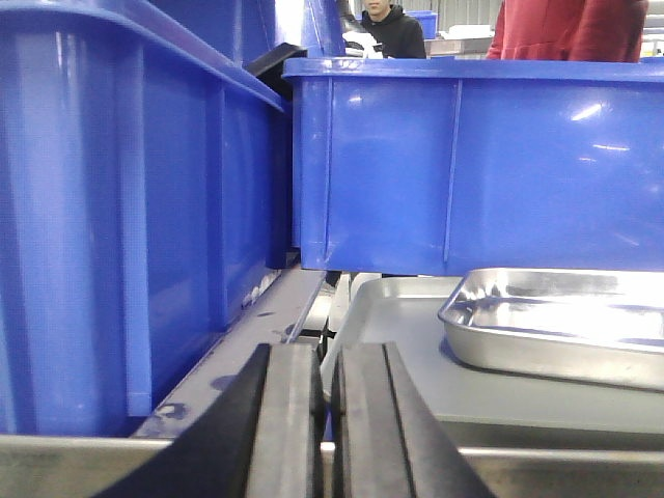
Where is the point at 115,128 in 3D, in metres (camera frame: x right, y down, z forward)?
(-0.073, -0.036, 0.185)

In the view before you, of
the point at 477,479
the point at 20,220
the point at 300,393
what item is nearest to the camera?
the point at 477,479

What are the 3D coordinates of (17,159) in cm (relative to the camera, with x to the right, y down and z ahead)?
(-9.7, -2.2, 16.6)

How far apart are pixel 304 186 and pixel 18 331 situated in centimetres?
27.0

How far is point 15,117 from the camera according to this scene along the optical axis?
0.164m

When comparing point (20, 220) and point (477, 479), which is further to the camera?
point (20, 220)

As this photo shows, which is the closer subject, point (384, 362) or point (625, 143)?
point (384, 362)

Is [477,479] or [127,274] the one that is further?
[127,274]

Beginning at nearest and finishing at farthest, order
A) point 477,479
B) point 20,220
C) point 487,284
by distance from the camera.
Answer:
point 477,479
point 20,220
point 487,284

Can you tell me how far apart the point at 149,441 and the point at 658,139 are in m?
0.442

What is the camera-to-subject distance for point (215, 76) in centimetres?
27.7

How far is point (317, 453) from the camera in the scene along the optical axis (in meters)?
0.081

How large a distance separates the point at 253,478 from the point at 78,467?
16.0cm

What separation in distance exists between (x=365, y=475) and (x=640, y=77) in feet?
1.366

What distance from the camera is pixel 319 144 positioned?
40.9 centimetres

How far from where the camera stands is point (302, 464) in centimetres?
7.5

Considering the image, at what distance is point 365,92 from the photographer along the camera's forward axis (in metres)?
0.401

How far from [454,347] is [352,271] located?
0.669 ft

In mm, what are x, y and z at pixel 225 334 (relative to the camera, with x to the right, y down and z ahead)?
(-53, 60, 287)

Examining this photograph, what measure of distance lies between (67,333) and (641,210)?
424 millimetres

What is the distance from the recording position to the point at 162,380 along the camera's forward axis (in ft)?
0.699

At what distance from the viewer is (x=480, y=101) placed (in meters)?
0.398

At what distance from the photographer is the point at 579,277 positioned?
1.300 ft
